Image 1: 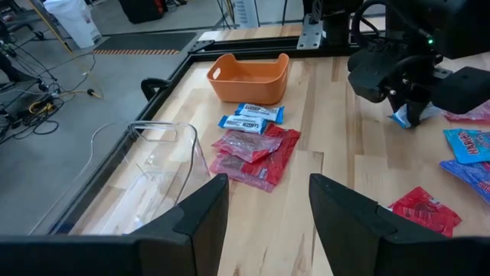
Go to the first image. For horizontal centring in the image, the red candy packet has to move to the left.
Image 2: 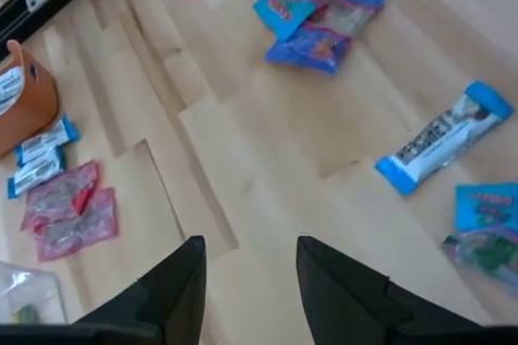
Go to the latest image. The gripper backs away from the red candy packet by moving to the right.
